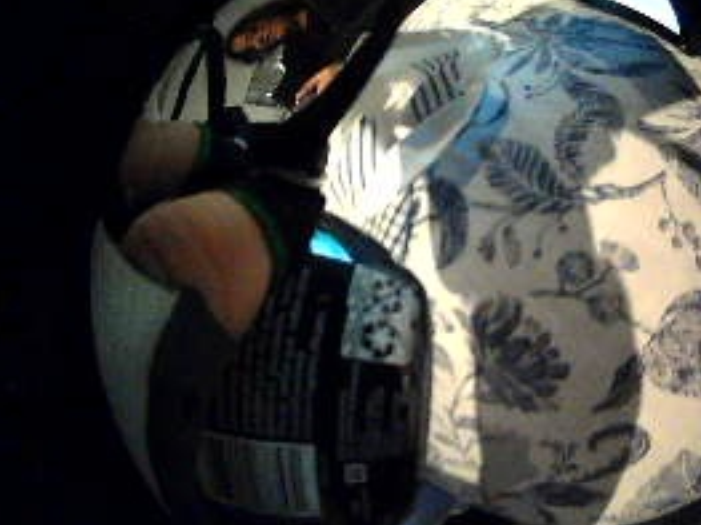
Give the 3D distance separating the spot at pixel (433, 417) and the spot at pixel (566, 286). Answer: ~171 mm
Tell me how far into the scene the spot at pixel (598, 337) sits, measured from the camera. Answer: ~50 mm
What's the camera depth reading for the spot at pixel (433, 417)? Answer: ~164 mm
